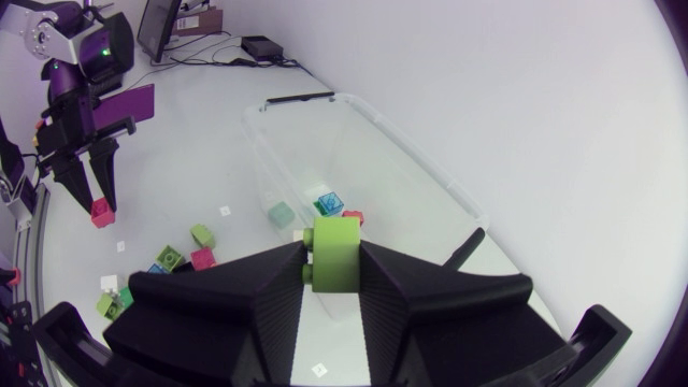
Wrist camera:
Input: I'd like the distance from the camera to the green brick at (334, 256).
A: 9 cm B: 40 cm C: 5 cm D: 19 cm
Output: A
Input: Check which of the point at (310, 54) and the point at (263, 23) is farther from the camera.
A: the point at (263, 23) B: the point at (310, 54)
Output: A
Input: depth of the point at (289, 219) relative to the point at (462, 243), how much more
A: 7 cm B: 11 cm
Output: A
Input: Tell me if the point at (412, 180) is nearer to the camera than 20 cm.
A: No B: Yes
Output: A
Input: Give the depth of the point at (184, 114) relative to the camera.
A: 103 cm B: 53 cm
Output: B
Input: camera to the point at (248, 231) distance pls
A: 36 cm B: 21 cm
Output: A
